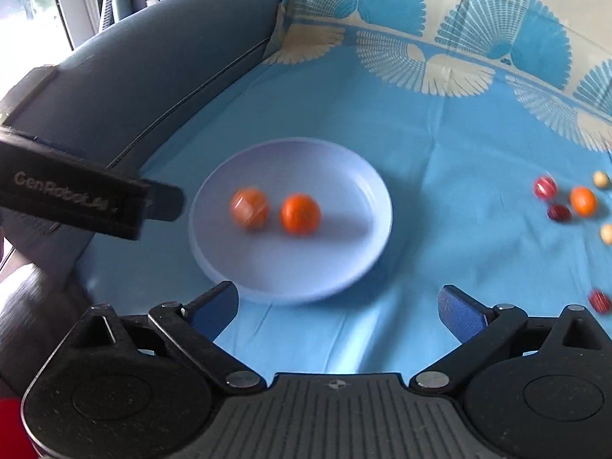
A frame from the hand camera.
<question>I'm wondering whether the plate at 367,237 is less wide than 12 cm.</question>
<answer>No</answer>
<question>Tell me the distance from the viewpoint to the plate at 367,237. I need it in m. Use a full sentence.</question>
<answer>The range from the camera to the plate at 367,237 is 0.29 m.</answer>
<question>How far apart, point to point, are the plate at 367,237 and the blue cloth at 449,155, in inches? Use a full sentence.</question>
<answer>A string stretched from the plate at 367,237 to the blue cloth at 449,155 would measure 7 in.</answer>
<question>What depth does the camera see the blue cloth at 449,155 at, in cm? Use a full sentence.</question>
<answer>Relative to the camera, the blue cloth at 449,155 sits at a depth of 38 cm.</answer>
